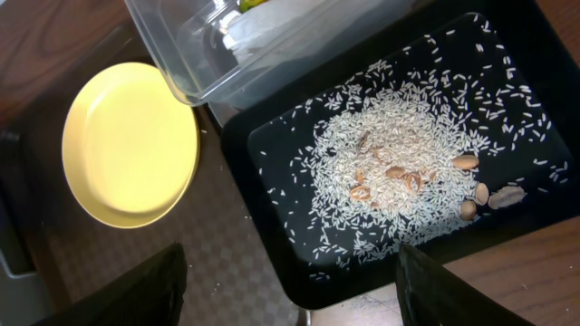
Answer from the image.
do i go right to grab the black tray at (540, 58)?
Yes
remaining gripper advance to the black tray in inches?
~6.7 inches
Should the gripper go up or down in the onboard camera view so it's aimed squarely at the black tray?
Up
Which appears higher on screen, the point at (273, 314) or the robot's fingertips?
The robot's fingertips
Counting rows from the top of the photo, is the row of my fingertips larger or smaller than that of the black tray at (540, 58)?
Larger
